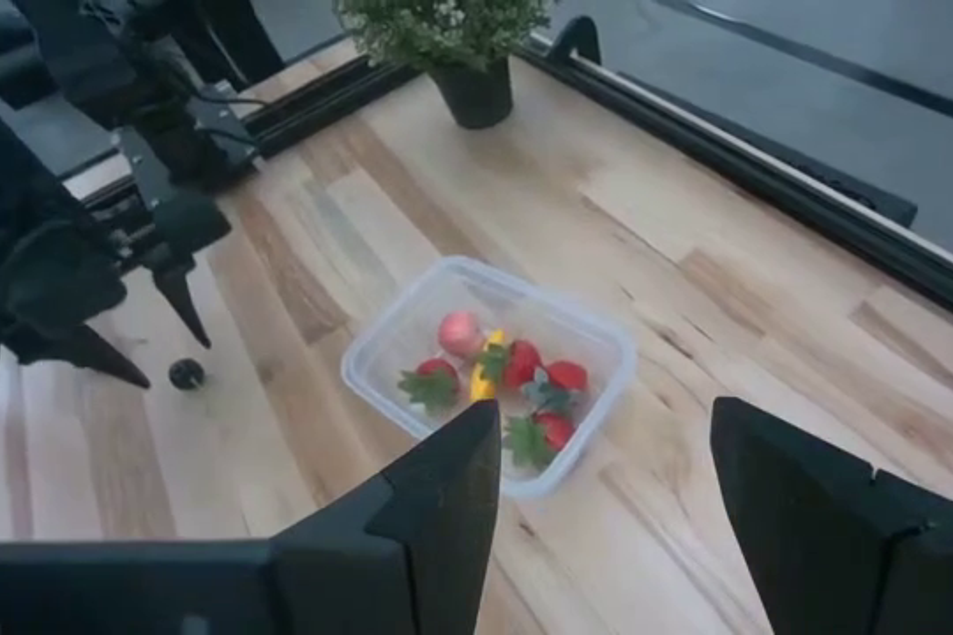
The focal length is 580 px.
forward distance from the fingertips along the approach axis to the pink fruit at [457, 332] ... 28cm.
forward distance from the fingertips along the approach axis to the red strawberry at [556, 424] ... 21cm.
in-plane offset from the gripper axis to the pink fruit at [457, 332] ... 8cm left, then 9cm down.
